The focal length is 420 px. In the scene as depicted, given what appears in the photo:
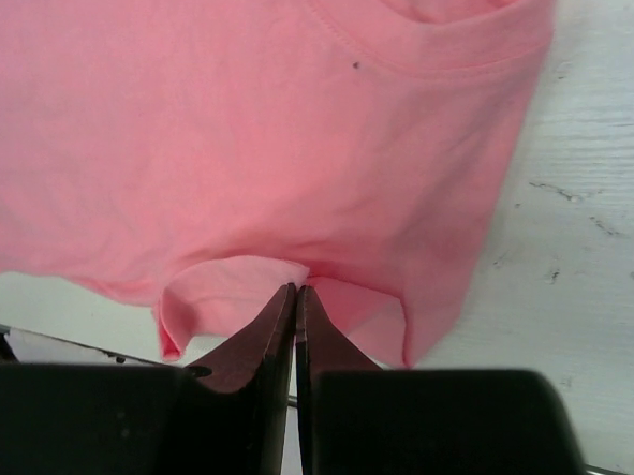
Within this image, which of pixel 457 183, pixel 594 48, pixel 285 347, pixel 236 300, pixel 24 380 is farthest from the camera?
pixel 236 300

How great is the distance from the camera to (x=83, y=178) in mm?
259

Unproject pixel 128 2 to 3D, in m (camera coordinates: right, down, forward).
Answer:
(-0.088, -0.109, 0.196)

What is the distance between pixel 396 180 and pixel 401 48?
0.05m

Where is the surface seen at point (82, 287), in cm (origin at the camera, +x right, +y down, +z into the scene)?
(-18.2, 3.9, 32.1)

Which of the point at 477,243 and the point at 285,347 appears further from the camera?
the point at 477,243

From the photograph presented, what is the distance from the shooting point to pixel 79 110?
236mm

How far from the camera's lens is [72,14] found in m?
0.21

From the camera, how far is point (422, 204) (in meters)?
0.17

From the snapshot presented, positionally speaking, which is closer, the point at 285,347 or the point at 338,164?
the point at 285,347

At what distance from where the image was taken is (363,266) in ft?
0.65

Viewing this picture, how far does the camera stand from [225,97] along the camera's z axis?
0.637 ft

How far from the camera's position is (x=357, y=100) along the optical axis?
169 mm

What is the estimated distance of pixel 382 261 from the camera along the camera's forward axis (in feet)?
0.63

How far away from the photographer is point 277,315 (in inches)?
4.37

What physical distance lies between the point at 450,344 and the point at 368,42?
141 mm

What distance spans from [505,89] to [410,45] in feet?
0.12

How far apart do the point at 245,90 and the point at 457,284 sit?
0.422ft

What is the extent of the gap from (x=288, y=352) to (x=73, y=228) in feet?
0.83

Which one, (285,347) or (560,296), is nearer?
(285,347)

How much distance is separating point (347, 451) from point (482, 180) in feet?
0.50

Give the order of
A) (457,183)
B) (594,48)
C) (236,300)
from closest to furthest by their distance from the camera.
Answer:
1. (594,48)
2. (457,183)
3. (236,300)

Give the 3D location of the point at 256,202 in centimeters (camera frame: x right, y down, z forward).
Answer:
(-3.0, -1.7, 21.0)
